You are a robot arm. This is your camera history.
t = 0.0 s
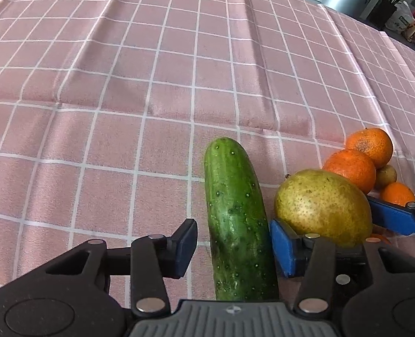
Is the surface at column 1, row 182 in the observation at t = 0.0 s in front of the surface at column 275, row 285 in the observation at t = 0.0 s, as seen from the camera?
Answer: Nope.
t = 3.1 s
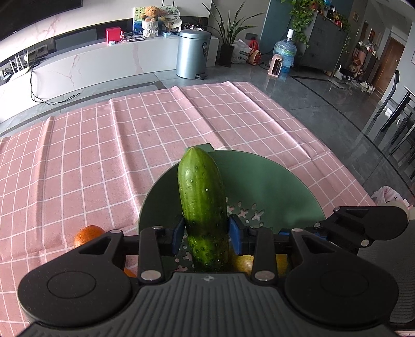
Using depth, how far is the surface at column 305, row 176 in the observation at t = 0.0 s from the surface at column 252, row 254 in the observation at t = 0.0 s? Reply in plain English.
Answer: Approximately 5.9 cm.
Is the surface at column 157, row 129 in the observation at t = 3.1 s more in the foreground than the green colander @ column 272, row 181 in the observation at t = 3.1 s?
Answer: Nope.
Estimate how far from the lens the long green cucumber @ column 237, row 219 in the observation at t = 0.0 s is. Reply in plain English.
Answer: Somewhere near 14.9 cm.
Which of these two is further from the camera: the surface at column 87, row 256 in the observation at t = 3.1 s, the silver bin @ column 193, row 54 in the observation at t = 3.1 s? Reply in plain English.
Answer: My answer is the silver bin @ column 193, row 54 in the observation at t = 3.1 s.
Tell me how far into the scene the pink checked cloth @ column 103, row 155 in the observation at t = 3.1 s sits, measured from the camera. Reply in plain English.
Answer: The camera is 30.0 cm from the pink checked cloth @ column 103, row 155 in the observation at t = 3.1 s.
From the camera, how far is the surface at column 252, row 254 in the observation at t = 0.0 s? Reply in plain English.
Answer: 14.0 cm, roughly.
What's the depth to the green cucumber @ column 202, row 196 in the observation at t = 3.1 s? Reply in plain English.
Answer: Around 13.1 cm.
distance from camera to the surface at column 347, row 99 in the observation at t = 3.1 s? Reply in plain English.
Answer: Around 205.8 cm.
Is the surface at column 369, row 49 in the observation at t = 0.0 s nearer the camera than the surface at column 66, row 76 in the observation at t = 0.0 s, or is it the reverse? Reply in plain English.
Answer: The surface at column 66, row 76 in the observation at t = 0.0 s sits closer.
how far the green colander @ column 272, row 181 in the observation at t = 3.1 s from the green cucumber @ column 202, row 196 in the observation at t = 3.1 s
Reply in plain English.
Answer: Roughly 13.8 cm.
